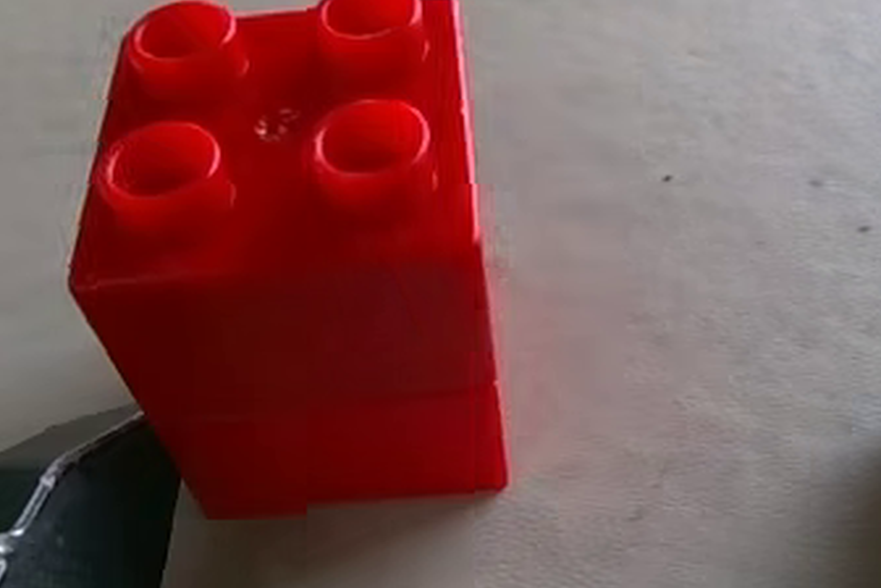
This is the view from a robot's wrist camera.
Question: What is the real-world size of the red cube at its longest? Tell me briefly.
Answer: The longest measurement of the red cube is around 1.8 inches.

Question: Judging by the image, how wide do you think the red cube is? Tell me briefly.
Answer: The real width of the red cube is roughly 1.2 inches.

